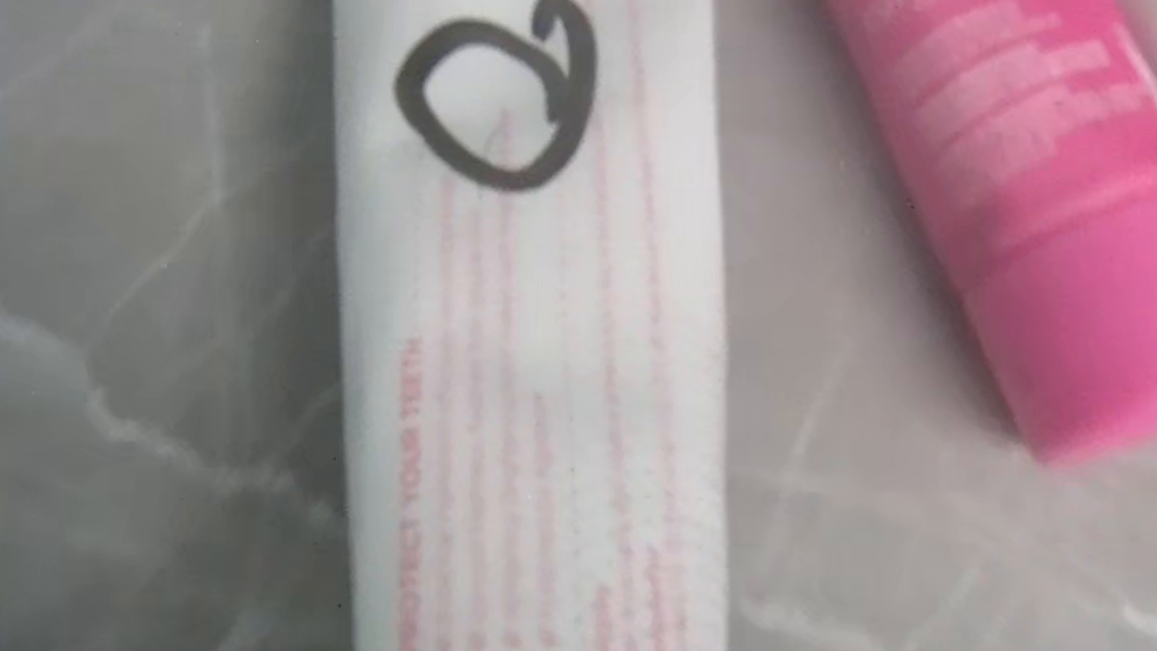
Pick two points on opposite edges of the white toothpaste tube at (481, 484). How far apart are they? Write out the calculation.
True size: about 3.3 cm
Opposite edges: (347, 488), (722, 478)
Apparent size = sqrt((722 - 347)^2 + (488 - 478)^2) = 375 px
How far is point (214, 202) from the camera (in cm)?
12.6
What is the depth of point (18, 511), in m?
0.114
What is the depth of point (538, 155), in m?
0.102
